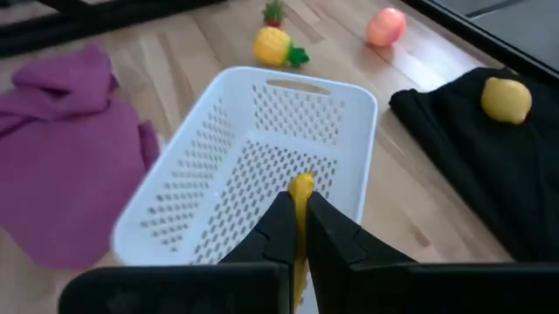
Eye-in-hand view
| camera proximity the point at (310, 43) vs the point at (98, 63) | The point at (98, 63) |
| the point at (460, 60) camera depth | 15.8 in |
| depth of the point at (431, 238) | 10.0 in |
| d(the point at (431, 238), the point at (24, 112)) | 18.5 in |
| the point at (310, 43) to the point at (422, 71) dist | 6.6 in |
| camera range to the point at (422, 71) | 15.3 in |
